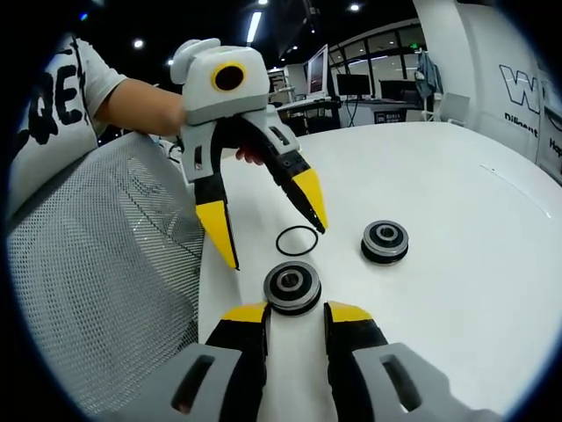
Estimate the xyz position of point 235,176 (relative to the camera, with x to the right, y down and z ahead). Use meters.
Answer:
(-0.116, -0.087, 0.390)

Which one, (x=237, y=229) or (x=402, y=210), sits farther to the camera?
(x=237, y=229)

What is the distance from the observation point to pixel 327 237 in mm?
184

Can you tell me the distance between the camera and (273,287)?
0.13 m

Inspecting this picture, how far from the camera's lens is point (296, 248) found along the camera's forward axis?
7.12 inches

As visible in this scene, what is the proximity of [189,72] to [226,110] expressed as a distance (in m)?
0.05

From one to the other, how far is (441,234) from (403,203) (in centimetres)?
6.8

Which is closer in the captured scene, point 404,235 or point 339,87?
point 404,235

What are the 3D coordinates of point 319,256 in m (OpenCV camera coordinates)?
(0.028, 0.037, 0.166)

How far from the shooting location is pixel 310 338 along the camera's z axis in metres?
0.11

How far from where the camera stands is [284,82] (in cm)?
349.7

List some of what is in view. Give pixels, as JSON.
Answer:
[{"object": "loose ring", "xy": [298, 240]}]

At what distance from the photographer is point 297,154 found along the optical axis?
0.15 m

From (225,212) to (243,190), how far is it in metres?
0.20

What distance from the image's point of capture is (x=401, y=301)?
0.11 m

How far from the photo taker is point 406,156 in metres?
0.32

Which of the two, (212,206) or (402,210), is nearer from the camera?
(212,206)

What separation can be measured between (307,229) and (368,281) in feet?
0.29
